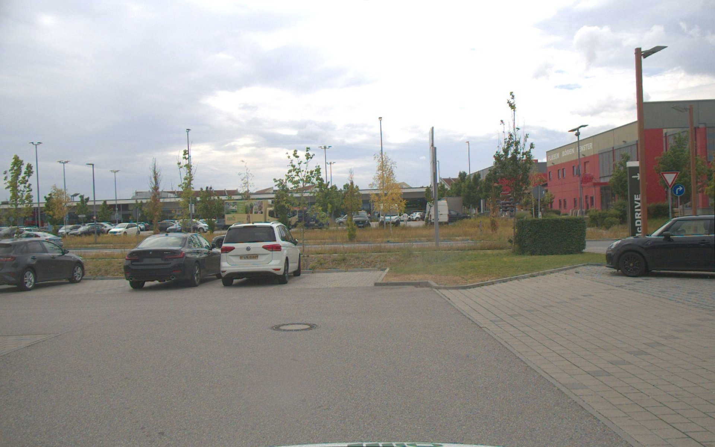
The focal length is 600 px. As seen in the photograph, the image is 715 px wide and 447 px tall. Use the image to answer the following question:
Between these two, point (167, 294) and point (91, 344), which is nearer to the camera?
point (91, 344)

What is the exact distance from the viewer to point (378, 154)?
53.6 meters

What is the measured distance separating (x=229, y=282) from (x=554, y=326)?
392 inches

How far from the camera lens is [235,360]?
22.9 ft

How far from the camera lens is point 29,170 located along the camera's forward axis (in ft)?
83.1

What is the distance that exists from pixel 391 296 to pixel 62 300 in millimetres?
8059

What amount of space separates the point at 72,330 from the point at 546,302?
7921 mm

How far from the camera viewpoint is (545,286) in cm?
1335

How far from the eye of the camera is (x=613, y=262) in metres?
15.4

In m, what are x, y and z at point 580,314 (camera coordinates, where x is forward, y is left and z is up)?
(9.60, -3.46, -1.44)

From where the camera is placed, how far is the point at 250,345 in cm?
748

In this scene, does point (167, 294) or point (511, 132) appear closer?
point (167, 294)

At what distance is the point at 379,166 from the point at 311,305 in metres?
42.9

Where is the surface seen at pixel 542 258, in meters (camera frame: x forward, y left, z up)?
(20.74, -6.19, -1.27)

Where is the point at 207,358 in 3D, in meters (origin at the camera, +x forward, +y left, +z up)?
(6.93, 1.79, -1.52)

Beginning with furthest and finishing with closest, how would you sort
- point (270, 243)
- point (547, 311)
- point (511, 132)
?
point (511, 132) > point (270, 243) > point (547, 311)

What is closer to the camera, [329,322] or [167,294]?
[329,322]

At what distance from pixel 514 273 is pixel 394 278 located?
124 inches

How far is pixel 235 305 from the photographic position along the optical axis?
11732mm

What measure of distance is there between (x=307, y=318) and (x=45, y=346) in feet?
12.3

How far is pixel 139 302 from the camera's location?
12853 mm

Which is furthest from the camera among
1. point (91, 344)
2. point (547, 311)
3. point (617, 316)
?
point (547, 311)

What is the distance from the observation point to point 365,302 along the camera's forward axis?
1150 cm
